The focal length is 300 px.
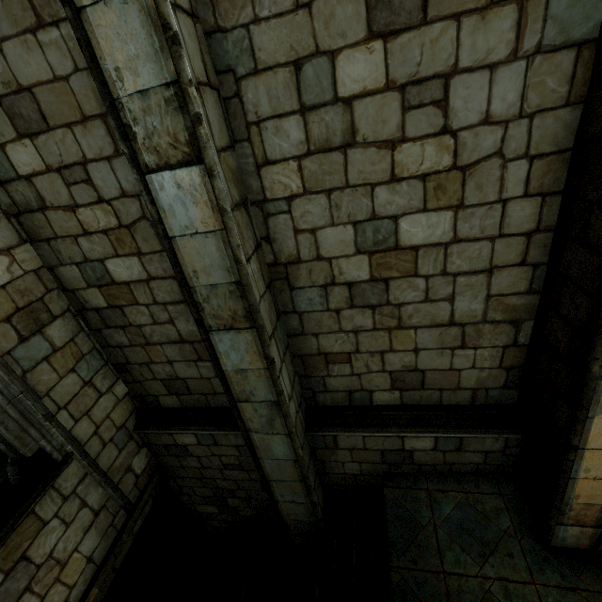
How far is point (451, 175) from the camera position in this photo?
2.87 meters

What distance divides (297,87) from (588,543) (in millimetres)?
6023

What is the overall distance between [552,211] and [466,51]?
166 centimetres

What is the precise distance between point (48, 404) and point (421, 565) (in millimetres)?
5374

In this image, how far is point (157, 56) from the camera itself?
85.8 inches

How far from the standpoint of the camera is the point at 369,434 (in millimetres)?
4473

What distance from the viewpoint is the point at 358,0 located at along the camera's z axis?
2348mm

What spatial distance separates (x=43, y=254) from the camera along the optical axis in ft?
13.5

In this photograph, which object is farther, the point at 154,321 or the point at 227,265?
the point at 154,321

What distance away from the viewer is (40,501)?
12.8 feet

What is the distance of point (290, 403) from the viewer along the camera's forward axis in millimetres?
4102

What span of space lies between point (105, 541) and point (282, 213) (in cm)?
574

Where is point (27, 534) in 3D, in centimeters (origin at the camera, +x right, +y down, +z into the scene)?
(-340, 290, 374)

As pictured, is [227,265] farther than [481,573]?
No

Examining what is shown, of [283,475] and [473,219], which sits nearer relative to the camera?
[473,219]

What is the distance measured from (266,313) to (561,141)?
3.20m

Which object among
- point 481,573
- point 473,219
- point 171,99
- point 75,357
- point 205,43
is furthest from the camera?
point 75,357

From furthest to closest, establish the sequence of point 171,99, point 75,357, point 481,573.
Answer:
point 75,357
point 481,573
point 171,99

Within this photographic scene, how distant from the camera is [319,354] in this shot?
4.29 metres

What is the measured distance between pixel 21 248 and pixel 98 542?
14.7 feet

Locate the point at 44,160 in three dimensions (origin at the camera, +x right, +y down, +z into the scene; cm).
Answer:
(-291, -160, 341)

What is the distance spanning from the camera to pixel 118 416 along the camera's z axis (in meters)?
5.19

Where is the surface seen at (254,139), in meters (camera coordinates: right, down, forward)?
(-0.46, -1.59, 2.97)
